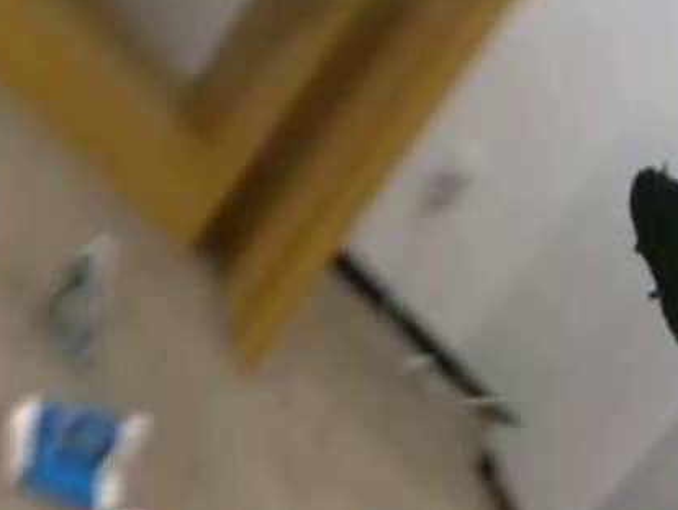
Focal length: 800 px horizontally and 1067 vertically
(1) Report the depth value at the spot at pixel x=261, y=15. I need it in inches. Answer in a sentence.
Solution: The spot at pixel x=261, y=15 is at a depth of 54.2 inches.
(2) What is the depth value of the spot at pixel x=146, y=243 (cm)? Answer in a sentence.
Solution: Seen from the camera, the spot at pixel x=146, y=243 lies at a depth of 115.6 centimeters.
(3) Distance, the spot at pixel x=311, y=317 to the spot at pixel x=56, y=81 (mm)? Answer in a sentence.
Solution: Measured in 3D, the distance from the spot at pixel x=311, y=317 to the spot at pixel x=56, y=81 is 637 millimeters.
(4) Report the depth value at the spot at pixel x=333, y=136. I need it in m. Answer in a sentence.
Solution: The range from the camera to the spot at pixel x=333, y=136 is 1.216 meters.
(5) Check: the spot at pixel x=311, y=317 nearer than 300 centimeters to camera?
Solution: Yes
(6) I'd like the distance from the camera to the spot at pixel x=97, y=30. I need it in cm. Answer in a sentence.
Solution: Measured from the camera, the spot at pixel x=97, y=30 is 124.8 centimeters away.
